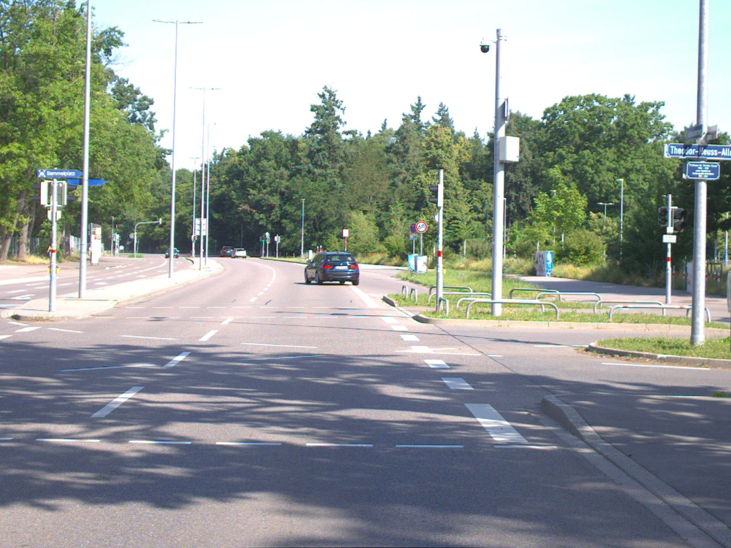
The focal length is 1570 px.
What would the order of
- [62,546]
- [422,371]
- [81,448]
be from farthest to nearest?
[422,371], [81,448], [62,546]

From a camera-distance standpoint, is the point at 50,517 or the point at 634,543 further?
the point at 50,517

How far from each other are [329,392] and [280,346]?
7.81m

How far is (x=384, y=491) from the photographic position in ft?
32.1

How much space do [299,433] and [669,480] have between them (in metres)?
3.54

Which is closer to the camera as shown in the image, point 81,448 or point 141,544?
point 141,544

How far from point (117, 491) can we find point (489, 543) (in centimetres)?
267

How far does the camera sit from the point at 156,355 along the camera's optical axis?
21894mm

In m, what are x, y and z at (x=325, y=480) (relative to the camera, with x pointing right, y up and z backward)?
(-0.26, -1.35, -10.27)

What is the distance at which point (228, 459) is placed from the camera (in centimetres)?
1133

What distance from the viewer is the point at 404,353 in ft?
74.2

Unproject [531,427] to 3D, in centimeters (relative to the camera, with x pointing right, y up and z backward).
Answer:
(143, -131, -1352)

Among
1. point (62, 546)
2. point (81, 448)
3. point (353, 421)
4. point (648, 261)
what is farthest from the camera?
point (648, 261)

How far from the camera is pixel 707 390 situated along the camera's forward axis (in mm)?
17833

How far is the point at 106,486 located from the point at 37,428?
3268 mm

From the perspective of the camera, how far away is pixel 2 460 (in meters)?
11.0

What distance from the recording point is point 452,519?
894 cm

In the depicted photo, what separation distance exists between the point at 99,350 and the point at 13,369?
3436 mm

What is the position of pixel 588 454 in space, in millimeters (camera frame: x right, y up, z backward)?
(1685, -1353, -11814)

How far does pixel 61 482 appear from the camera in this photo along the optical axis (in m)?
9.95

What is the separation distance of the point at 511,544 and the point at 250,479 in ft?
8.45

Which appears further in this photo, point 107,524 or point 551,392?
point 551,392

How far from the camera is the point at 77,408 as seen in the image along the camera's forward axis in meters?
14.4
